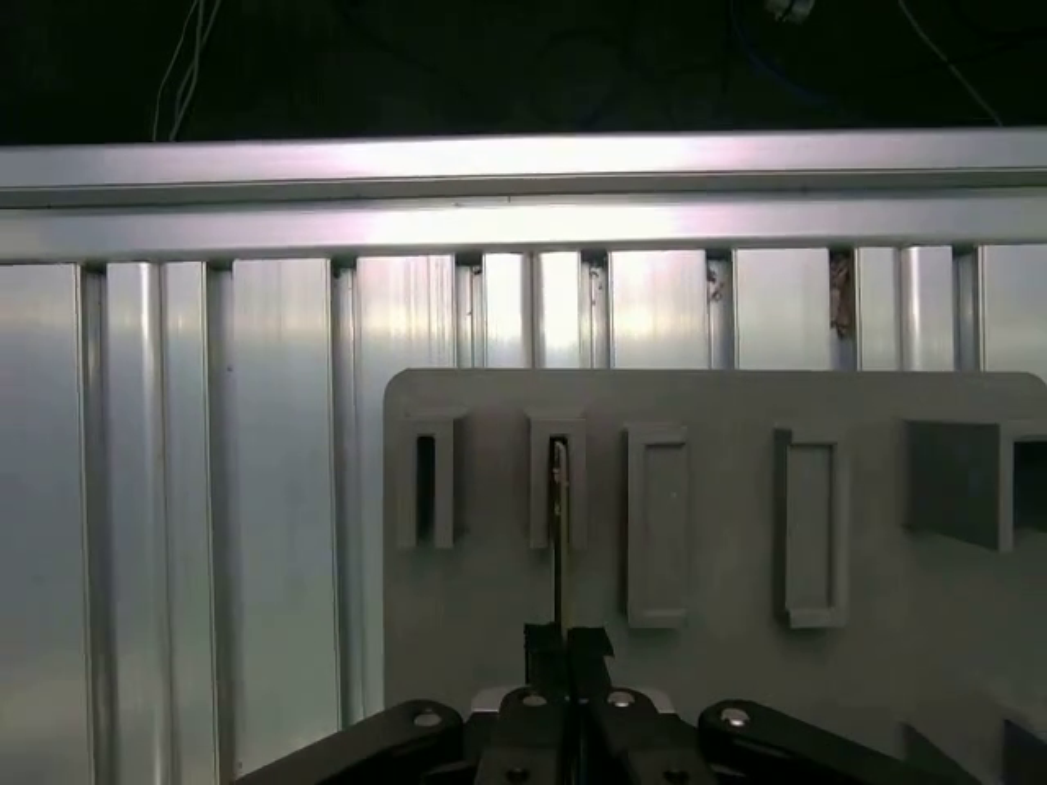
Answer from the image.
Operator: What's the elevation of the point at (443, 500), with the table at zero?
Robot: 31 millimetres
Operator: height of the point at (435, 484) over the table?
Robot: 30 millimetres
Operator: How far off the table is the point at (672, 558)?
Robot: 17 millimetres
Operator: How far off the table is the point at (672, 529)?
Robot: 17 millimetres
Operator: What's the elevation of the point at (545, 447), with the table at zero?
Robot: 30 millimetres
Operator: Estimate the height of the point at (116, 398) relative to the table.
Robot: 0 millimetres
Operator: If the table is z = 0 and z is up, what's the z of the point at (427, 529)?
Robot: 26 millimetres
